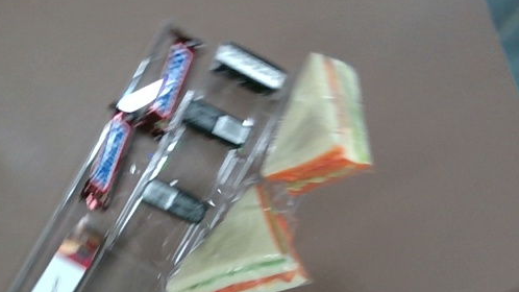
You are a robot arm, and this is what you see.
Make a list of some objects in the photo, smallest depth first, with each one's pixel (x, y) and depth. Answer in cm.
1. chocolate bar: [201, 116], 42.9 cm
2. chocolate bar: [252, 71], 43.1 cm
3. chocolate bar: [177, 202], 43.7 cm
4. chocolate bar: [115, 141], 51.3 cm
5. chocolate bar: [150, 107], 51.4 cm

